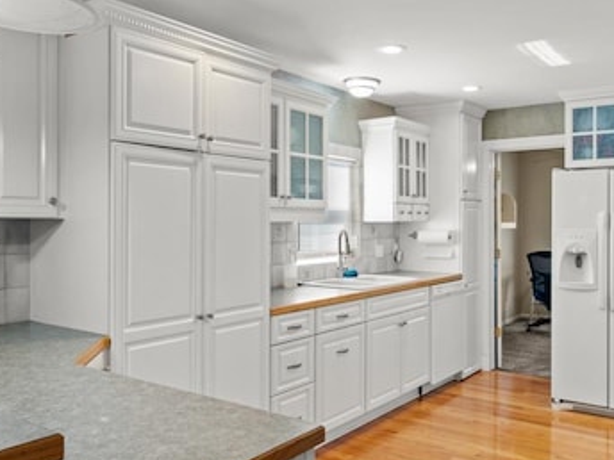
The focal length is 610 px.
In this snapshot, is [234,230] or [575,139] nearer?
[234,230]

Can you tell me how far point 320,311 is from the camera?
3590 millimetres

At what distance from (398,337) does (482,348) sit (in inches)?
61.8

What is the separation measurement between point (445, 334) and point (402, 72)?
82.1 inches

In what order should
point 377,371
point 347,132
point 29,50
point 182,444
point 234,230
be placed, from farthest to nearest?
point 347,132, point 377,371, point 234,230, point 29,50, point 182,444

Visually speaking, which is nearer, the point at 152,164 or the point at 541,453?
the point at 152,164

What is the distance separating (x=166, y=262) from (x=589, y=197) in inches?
121

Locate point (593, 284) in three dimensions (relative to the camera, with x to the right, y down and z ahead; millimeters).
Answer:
(2047, 388, 4261)

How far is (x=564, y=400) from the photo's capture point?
14.4 feet

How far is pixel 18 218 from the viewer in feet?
8.56

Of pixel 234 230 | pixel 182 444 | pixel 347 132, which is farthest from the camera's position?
pixel 347 132

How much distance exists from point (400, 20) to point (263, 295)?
1.57m

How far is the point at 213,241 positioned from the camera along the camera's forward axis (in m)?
2.93

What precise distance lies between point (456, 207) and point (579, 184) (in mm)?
1096

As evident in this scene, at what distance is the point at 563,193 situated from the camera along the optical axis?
14.4 ft

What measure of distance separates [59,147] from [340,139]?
8.17 feet

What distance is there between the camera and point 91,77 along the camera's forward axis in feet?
8.39

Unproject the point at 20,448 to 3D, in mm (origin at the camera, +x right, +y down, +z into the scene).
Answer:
(-352, 270, 780)

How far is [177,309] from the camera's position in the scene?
2.75 m

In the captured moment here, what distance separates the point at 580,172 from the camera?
170 inches

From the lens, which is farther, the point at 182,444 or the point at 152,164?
the point at 152,164

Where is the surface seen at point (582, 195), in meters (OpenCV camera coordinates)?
(1.99, -0.25, 4.31)

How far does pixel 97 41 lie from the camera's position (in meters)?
2.55
